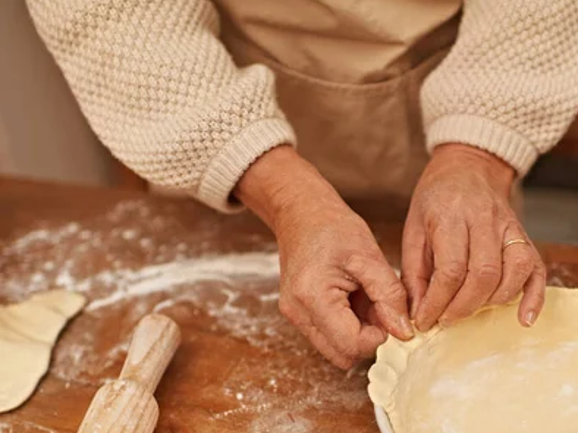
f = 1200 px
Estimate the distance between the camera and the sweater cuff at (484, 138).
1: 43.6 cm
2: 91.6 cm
2
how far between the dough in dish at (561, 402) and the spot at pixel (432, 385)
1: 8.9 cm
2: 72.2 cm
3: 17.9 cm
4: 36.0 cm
1
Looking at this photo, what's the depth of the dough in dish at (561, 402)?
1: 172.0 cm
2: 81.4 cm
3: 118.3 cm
2
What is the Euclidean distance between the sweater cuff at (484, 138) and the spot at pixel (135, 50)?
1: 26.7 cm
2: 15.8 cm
1
